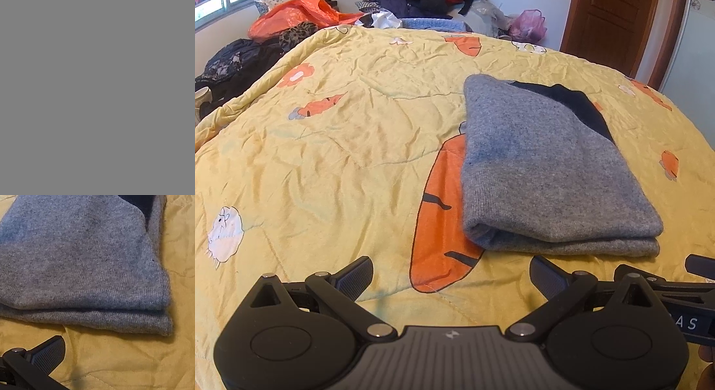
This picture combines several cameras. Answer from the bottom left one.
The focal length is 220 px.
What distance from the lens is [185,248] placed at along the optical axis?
23.4 centimetres

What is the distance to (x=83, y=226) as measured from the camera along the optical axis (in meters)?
0.222

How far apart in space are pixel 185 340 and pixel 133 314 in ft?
0.161

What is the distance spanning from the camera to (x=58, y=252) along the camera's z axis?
0.703 feet

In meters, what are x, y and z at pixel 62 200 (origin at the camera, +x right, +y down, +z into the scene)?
(-0.046, -0.109, 0.248)

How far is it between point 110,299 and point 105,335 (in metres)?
0.031

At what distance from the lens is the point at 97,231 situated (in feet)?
0.742

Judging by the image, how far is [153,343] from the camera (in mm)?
172

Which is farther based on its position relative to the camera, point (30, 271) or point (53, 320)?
point (30, 271)

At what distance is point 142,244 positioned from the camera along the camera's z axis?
197 millimetres

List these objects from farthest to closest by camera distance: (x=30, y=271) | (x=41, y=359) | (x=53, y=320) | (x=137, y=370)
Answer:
1. (x=30, y=271)
2. (x=53, y=320)
3. (x=137, y=370)
4. (x=41, y=359)

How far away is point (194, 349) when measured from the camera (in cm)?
16.4

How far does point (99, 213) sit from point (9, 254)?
0.108 metres

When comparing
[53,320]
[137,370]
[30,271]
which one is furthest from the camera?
[30,271]

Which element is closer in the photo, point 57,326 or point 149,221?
point 57,326

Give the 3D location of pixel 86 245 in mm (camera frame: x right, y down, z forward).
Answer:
(-12, -46, 215)

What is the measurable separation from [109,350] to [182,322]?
0.220ft

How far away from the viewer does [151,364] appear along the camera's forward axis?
0.162 m

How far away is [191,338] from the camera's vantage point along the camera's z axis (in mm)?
169

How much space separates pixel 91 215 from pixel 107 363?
0.502 ft

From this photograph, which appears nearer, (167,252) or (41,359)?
(41,359)

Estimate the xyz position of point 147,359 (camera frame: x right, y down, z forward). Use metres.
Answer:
(0.038, 0.053, 0.164)

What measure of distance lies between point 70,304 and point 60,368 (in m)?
0.052
